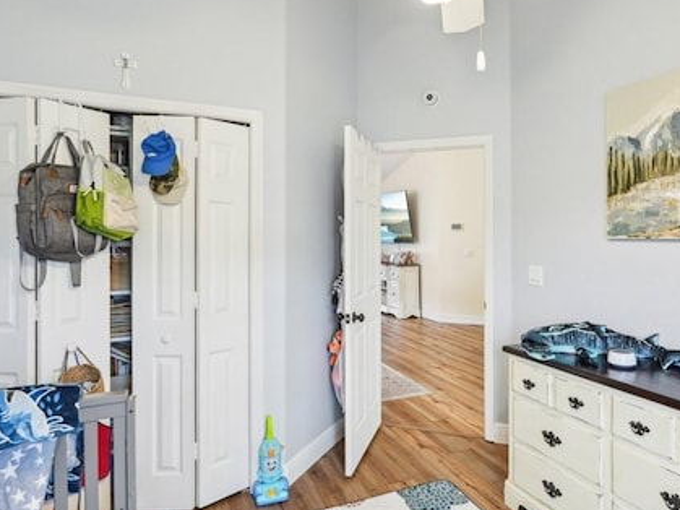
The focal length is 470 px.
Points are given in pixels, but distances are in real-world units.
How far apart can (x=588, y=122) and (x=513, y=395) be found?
4.92 ft

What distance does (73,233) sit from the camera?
211 centimetres

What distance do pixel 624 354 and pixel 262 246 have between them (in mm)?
1808

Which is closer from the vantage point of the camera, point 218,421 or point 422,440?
point 218,421

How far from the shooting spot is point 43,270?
2197 mm

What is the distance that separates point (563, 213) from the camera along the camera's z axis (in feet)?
8.43

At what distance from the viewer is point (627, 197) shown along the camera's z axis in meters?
2.19

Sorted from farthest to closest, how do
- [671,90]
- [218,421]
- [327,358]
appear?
[327,358] > [218,421] > [671,90]

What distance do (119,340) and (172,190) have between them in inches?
31.2

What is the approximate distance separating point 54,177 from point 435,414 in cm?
283

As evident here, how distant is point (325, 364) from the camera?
3.06m

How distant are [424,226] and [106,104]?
5.85 metres

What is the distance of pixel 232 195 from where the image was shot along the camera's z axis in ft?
8.19

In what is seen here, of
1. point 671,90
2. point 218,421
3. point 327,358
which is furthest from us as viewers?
point 327,358

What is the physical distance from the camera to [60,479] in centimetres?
134

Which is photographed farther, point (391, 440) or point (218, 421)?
point (391, 440)

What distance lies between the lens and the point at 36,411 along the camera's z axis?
131cm

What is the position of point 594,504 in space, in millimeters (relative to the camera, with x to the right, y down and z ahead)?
(1038, 1012, 1827)

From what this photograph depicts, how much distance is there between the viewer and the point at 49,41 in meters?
2.20

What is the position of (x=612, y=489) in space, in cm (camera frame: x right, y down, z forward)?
(107, 92, 175)

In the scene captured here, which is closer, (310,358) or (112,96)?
(112,96)

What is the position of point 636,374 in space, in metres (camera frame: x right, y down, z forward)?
(1.21, 0.49, 1.80)

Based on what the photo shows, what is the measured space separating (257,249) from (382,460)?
1470 millimetres
